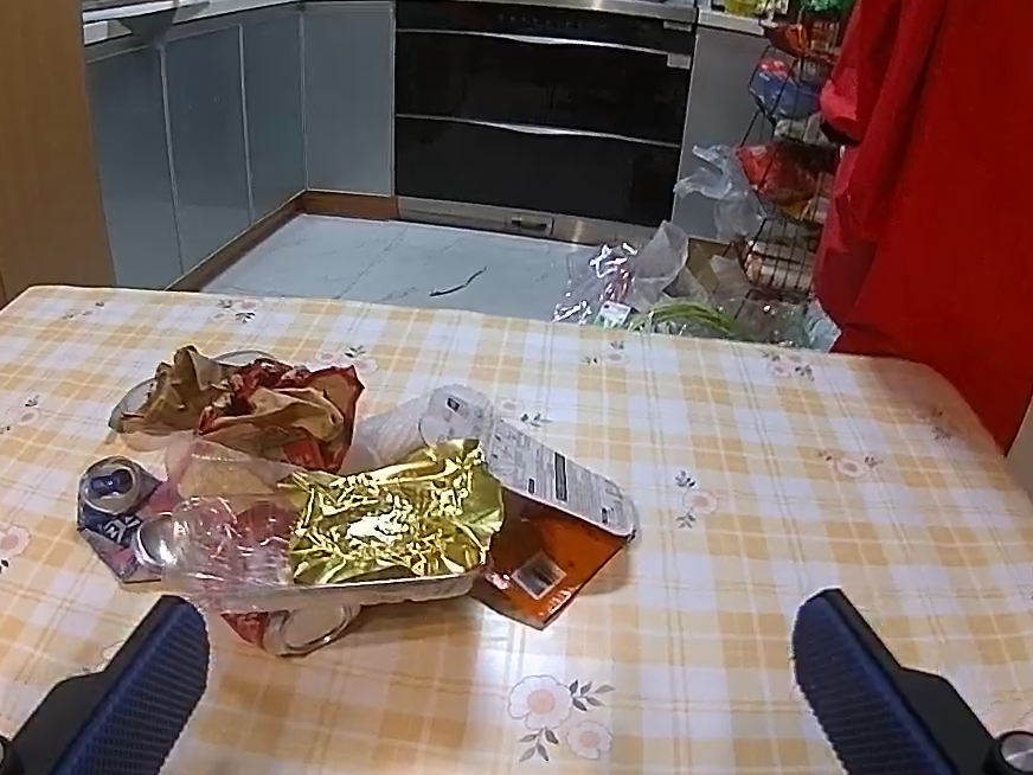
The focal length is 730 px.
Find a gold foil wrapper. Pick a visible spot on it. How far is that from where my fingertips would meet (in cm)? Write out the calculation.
Where the fingertips would meet: at (510, 600), depth ≈ 12.9 cm
Gold foil wrapper: at (427, 514), depth ≈ 42.4 cm
Ahead = object depth − fingertip depth = 42.4 − 12.9 = 29.5 cm
Right of the fingertips ≈ -4.6 cm
Down from the fingertips ≈ 3.1 cm
Total distance = √(ahead² + right² + down²) = √(29.5² + (-4.6)² + 3.1²) = 30.0 cm
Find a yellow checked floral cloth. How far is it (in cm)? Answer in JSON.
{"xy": [630, 744], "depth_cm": 39.1}
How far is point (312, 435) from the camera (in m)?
0.474
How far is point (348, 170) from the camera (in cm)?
232.1
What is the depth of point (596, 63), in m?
1.969
